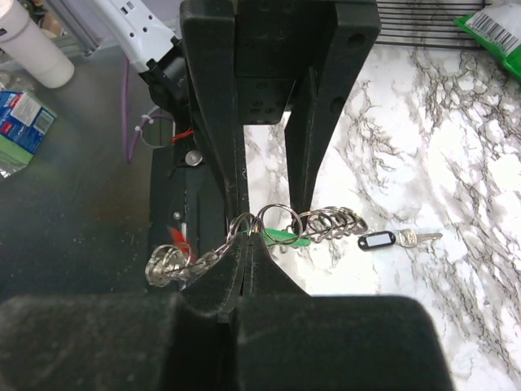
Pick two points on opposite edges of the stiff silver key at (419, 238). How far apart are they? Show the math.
Actual size ≈ 5.2 cm
Edges: (398, 238), (440, 238)
Size in pixels = 440 - 398 = 42 px
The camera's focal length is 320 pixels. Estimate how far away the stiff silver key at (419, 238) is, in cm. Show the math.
Depth = focal length * actual size / size in pixels = 320 * 5.2 / 42 = 39.6 cm
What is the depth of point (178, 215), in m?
0.497
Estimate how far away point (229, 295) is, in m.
0.078
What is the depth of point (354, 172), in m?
0.471
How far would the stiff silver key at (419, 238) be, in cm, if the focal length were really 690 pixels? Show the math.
Depth = focal length * actual size / size in pixels = 690 * 5.2 / 42 = 85.4 cm
